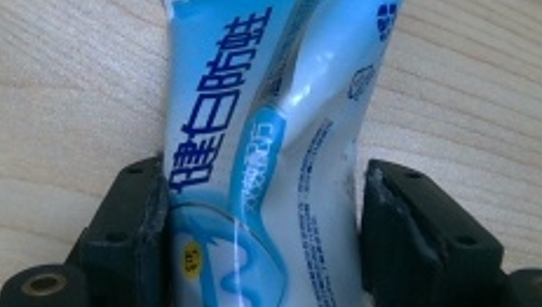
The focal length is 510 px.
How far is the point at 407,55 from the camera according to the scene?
0.133m

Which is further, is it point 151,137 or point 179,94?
point 151,137

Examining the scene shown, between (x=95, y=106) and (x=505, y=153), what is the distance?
10.0 cm

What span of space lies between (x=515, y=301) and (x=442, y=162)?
0.209 feet

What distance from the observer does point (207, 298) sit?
6.9cm

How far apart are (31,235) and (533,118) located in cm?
12.4

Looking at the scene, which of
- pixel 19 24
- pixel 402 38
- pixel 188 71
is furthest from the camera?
pixel 402 38

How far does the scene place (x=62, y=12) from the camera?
0.376ft

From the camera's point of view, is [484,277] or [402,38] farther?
[402,38]

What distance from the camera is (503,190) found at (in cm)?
12.9

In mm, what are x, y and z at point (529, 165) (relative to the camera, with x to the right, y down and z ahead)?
(64, 3, 133)

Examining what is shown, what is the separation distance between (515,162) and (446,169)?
1.9cm

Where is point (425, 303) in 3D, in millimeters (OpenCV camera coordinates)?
(22, 22, 74)

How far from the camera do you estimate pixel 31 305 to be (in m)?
0.060

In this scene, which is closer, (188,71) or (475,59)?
(188,71)

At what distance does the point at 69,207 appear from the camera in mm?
104

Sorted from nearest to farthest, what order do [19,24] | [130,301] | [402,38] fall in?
[130,301] < [19,24] < [402,38]

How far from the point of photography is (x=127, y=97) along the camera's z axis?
0.113 metres

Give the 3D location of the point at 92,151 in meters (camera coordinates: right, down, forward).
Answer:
(-0.039, 0.000, 0.109)

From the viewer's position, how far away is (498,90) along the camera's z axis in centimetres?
13.6

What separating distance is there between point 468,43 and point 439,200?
2.74 inches

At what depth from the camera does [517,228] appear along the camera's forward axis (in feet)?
0.419

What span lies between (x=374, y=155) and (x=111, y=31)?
0.068 m
